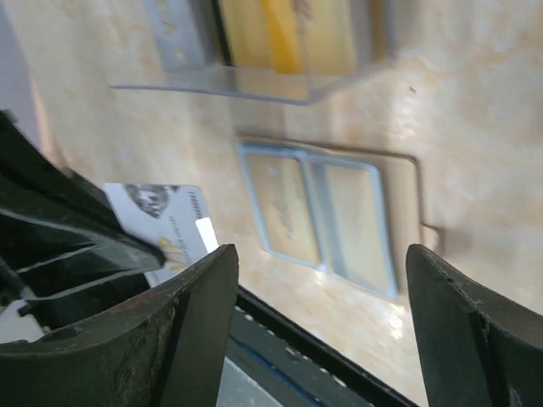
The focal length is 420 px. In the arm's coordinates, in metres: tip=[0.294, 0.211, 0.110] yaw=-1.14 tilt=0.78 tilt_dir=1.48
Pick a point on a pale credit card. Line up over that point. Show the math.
Pale credit card: pixel (160, 210)
Where the gripper would land: (446, 164)
Gap right in the image: about -0.107 m
Gap up in the image: about -0.022 m
Image right, in the arm's axes = (cos(yaw), sin(yaw)) = (cos(-1.14), sin(-1.14)) = (0.418, -0.909)
Image up, in the arm's axes = (-sin(yaw), cos(yaw)) = (0.909, 0.418)
Move = gap right * image right + gap up * image up = -0.107 * (0.418, -0.909) + (-0.022) * (0.909, 0.418) = (-0.065, 0.088) m
Target = tip + move = (0.294, 0.211) + (-0.065, 0.088) = (0.229, 0.299) m
Distance to move = sqrt((-0.065)^2 + 0.088^2) = 0.109 m
Lined up before moving (within 0.02 m)? 0.109 >= 0.02, so no
